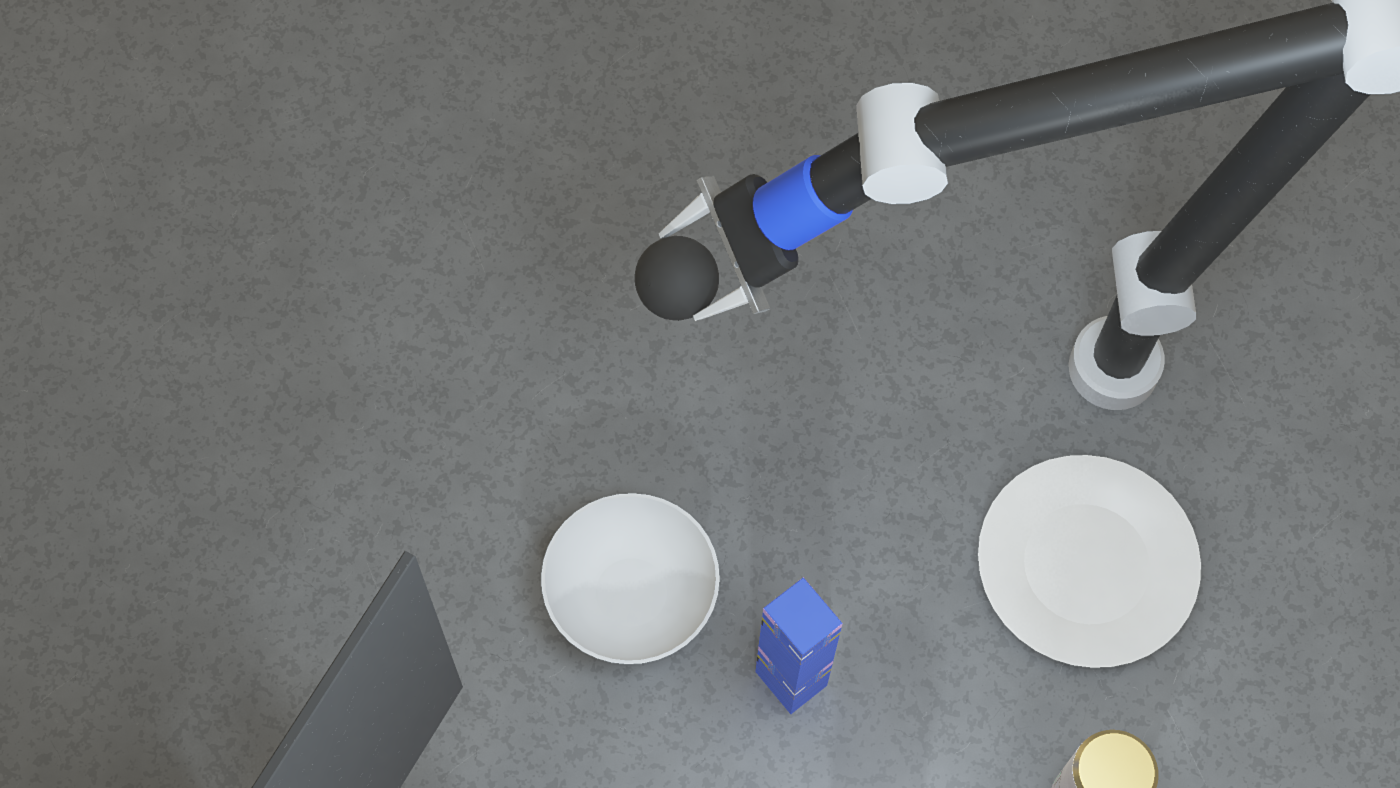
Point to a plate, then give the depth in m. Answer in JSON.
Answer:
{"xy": [1089, 561], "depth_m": 1.862}

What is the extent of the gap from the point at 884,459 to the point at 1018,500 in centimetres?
12.1

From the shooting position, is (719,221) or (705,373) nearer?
(719,221)

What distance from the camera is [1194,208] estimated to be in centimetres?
163.9

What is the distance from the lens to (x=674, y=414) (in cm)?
191.4

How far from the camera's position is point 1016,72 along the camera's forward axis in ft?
6.717

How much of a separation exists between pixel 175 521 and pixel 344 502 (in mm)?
145

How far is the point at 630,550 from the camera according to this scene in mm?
1861

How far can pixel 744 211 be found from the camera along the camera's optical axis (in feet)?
5.405

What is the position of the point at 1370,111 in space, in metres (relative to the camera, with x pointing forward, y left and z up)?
(2.035, -0.625, 0.263)

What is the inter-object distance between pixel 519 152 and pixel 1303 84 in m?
0.787

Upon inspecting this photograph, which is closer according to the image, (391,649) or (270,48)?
(391,649)

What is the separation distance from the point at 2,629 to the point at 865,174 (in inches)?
33.03

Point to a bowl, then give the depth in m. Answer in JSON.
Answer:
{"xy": [630, 578], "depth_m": 1.853}

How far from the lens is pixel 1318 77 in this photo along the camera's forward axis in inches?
56.24

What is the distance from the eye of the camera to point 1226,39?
1439 millimetres

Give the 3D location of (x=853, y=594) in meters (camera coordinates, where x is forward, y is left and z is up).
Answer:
(1.853, -0.130, -0.170)

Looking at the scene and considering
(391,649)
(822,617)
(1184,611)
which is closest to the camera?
(391,649)

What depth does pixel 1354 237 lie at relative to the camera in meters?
1.985
